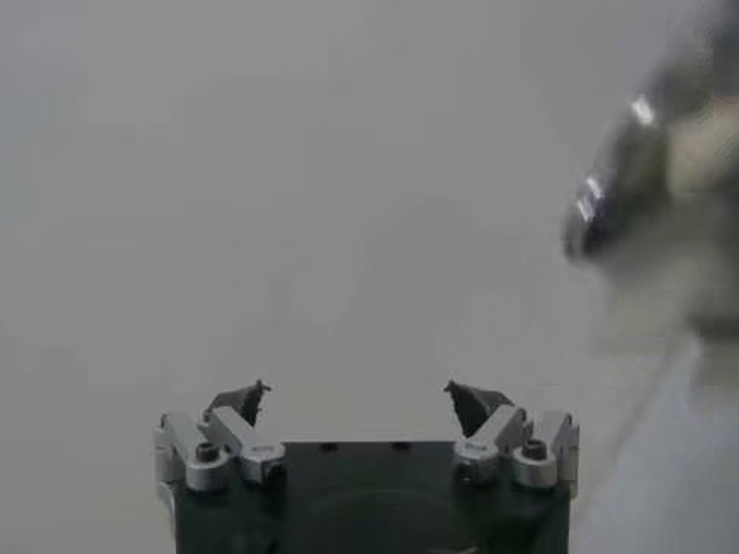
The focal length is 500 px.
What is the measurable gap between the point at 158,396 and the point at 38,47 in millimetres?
452

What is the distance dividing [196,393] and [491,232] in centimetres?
41.3

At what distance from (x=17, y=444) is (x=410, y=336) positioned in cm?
50.0

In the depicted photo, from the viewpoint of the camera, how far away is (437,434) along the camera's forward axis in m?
0.608

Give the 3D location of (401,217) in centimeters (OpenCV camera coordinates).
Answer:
(3.7, -7.3, 62.0)

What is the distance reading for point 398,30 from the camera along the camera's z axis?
0.631 metres

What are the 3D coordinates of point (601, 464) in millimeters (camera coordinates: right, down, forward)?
(262, 213, 580)

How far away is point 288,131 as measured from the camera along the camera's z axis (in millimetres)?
615

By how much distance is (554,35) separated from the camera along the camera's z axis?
64.2 centimetres

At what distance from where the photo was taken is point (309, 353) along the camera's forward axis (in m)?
0.603

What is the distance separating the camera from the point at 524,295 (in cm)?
62.2

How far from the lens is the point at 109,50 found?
1.918 ft

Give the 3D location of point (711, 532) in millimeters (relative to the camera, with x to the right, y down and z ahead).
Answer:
(262, 196, 399)

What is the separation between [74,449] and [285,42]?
568 mm

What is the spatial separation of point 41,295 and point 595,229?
605 mm

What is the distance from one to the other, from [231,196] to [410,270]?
0.240 m

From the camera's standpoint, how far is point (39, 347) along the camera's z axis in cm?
57.5

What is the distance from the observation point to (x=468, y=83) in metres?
0.634
